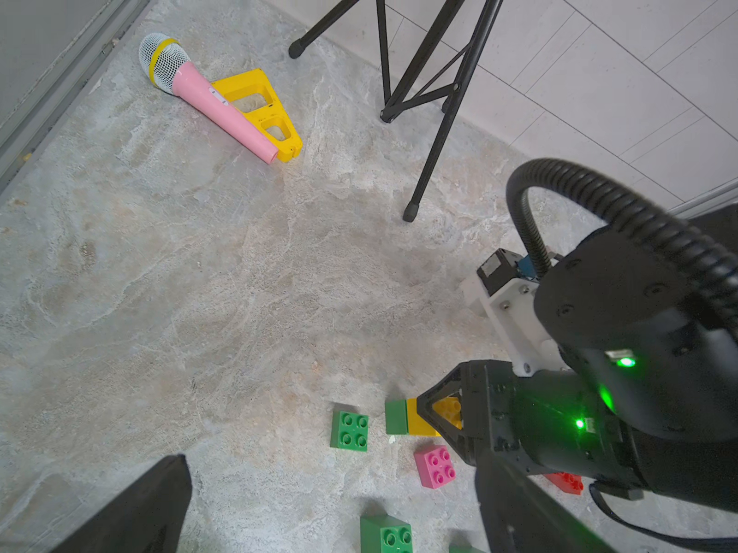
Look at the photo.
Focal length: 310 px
With respect to the gripper tips, the lateral displacement of the yellow lego brick near (418, 427) is three inches right.
Measured sideways from the fingers, the position of the pink brick near (433, 459) is four inches right.
Relative to the gripper, the green brick near (350, 423) is on the right.
Moving straight along its axis, the tool tip reaches the level of the yellow lego brick near (418, 427) after six inches.
